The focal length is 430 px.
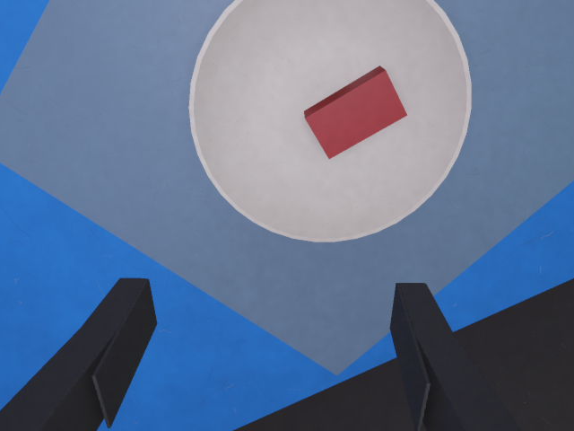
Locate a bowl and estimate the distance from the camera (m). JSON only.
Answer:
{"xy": [303, 68], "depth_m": 0.304}

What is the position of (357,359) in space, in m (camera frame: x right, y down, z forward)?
(0.071, 0.145, 0.434)

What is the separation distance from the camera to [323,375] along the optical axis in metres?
0.445

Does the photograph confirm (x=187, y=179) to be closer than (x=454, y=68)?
No

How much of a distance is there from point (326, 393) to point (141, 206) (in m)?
0.585

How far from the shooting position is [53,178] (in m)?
0.347

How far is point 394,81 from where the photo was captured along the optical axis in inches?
12.07

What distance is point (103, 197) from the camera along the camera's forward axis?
1.163ft

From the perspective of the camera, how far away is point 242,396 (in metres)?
0.459

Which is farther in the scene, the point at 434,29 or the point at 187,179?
the point at 187,179

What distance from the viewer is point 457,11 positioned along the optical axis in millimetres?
290

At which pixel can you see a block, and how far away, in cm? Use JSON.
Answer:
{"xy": [355, 112], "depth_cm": 29.4}

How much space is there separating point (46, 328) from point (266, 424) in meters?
0.531

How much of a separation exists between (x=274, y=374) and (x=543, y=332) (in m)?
0.449

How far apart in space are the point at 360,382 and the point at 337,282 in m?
0.457

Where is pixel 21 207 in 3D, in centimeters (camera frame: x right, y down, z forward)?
(-22.0, -0.6, 36.1)

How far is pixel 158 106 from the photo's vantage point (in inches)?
12.63

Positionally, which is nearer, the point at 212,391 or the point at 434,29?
the point at 434,29

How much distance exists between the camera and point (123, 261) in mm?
384
